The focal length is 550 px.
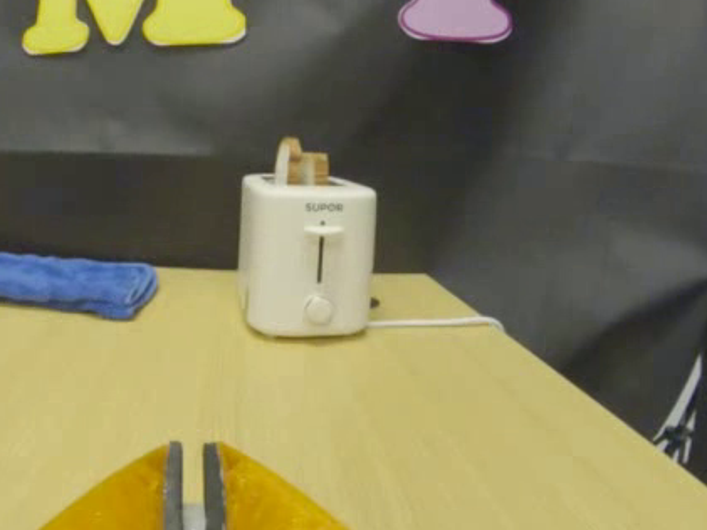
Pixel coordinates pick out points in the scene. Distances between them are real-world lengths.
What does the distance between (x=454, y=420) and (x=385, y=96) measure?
0.486m

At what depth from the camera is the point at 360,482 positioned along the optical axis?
299 mm

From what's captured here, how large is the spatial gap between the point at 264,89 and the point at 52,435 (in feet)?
1.839

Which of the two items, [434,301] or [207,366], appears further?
[434,301]

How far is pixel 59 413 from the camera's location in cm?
32.7

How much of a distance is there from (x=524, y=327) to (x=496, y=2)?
0.510m

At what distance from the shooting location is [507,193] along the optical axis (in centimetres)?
73.4

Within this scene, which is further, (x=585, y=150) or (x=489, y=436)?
(x=585, y=150)

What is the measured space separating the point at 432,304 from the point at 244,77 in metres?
0.423

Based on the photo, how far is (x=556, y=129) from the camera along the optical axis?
690 millimetres

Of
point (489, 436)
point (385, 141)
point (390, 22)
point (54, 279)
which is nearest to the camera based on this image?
point (489, 436)

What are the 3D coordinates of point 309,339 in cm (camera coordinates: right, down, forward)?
(-4.2, 8.7, 54.3)

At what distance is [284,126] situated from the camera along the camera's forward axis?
699 mm

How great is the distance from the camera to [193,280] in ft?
2.318

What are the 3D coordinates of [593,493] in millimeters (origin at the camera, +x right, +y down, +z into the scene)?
(160, 160, 282)

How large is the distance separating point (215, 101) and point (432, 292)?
0.423m

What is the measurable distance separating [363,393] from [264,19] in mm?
562

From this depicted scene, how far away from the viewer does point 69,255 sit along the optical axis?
729mm

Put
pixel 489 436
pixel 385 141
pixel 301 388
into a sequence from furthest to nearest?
pixel 385 141 > pixel 301 388 > pixel 489 436

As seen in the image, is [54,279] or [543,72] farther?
[543,72]

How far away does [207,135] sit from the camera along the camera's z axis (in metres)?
0.697

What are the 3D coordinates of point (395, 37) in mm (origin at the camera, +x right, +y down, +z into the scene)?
(71, -334, 653)

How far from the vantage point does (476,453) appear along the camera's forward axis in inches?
13.26
